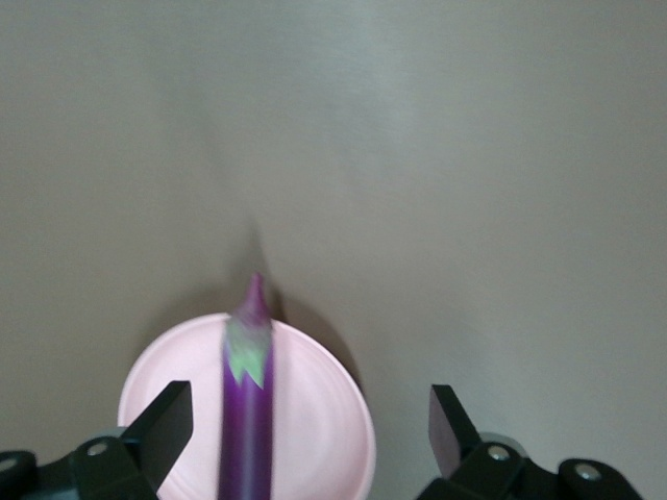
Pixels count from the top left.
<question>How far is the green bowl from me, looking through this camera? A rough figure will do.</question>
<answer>Not in view</answer>
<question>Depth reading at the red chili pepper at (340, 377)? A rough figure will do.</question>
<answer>No red chili pepper in view</answer>
